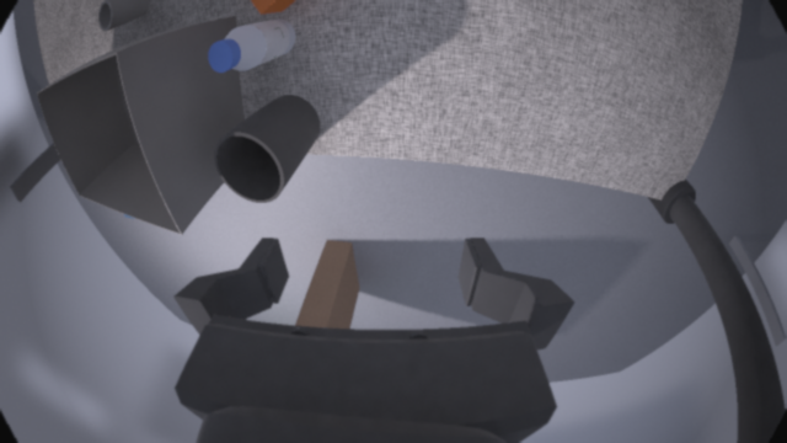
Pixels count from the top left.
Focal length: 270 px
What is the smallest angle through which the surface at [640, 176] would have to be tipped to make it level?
0 degrees
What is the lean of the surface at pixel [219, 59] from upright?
90 degrees
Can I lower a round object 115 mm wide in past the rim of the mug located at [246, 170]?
No
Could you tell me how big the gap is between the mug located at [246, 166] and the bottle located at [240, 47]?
52 mm
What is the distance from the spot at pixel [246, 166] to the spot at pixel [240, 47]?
152 mm
